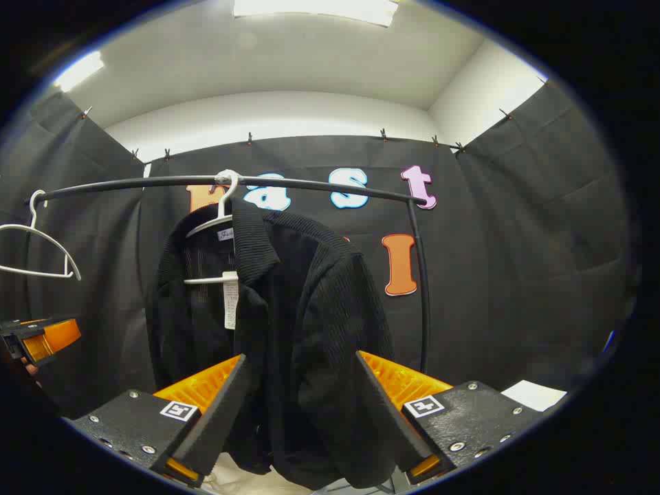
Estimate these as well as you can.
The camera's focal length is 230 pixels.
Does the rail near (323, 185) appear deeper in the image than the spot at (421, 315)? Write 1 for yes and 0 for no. 0
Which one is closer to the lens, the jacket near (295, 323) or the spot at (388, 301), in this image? the jacket near (295, 323)
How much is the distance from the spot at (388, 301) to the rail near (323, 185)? 73.0 centimetres
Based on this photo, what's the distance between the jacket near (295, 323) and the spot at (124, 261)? 115.0 centimetres
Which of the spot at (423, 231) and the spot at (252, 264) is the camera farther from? the spot at (423, 231)
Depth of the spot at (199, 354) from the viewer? 27.0 centimetres
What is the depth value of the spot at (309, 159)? 110.1 centimetres
